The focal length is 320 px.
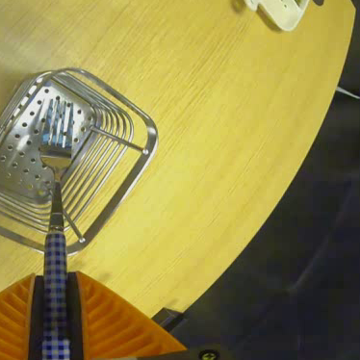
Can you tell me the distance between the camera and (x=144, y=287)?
36.2cm

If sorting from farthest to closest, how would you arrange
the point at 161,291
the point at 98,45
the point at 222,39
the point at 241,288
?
the point at 241,288, the point at 161,291, the point at 222,39, the point at 98,45

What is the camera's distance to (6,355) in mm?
71

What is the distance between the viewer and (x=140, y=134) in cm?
28.1

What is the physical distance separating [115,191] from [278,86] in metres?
0.25

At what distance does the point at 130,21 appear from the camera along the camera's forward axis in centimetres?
24.1

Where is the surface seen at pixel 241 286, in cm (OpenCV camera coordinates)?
(10.0, 16.9, 42.5)

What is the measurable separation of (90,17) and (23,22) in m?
0.06

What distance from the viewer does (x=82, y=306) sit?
11.0 cm

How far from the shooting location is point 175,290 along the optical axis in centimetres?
39.5

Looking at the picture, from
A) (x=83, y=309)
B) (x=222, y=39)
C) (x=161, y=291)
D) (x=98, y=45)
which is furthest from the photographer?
(x=161, y=291)

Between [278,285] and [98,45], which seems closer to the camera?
[98,45]

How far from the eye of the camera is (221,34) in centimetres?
30.1

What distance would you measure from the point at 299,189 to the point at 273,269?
0.13 m

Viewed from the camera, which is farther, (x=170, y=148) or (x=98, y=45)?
(x=170, y=148)

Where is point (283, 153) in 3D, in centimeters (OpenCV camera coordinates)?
(14.7, -3.7, 42.2)

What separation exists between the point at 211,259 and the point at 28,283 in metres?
0.31

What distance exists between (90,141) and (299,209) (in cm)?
33.0

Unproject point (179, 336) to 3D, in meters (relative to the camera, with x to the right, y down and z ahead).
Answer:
(0.022, 0.258, 0.414)

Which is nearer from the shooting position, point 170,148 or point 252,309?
point 170,148

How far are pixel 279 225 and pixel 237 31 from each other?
0.29 meters

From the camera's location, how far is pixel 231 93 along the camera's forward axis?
13.07 inches

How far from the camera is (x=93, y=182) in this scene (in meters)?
0.27
